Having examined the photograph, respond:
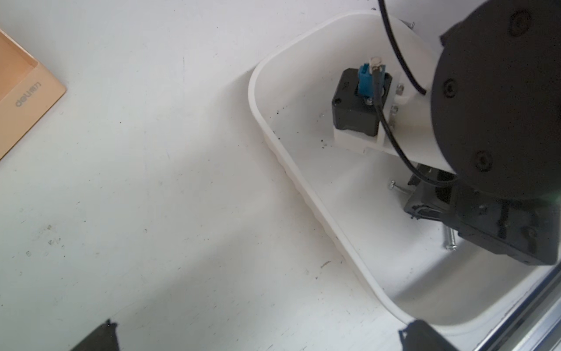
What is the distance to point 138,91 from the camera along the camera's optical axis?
0.328m

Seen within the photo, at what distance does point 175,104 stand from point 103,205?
124 mm

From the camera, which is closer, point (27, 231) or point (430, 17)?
point (27, 231)

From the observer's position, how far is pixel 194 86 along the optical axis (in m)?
0.329

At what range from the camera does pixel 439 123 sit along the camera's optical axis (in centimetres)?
14.1

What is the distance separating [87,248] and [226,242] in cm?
13.2

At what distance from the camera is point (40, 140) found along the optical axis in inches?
12.07

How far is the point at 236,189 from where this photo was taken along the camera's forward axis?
289 mm

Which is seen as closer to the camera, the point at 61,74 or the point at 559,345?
the point at 559,345

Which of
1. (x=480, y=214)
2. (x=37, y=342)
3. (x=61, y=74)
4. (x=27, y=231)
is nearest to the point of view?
(x=480, y=214)

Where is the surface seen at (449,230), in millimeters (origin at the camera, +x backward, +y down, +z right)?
(-272, 45, 149)

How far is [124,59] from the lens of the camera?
344 mm

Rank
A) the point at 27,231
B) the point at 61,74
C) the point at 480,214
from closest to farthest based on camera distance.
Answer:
the point at 480,214, the point at 27,231, the point at 61,74

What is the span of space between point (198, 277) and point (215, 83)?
0.645ft

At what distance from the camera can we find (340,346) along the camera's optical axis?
24.5cm

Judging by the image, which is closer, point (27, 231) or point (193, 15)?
point (27, 231)

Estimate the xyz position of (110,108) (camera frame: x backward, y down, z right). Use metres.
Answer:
(-0.320, -0.071, -0.192)

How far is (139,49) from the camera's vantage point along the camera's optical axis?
34.8 cm

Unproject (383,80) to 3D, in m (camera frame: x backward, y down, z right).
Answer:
(-0.194, -0.058, 0.066)

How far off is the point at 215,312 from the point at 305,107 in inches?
8.16

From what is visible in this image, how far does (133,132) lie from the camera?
0.310 m

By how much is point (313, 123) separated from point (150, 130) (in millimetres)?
175

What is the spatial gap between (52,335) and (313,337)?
0.733 feet
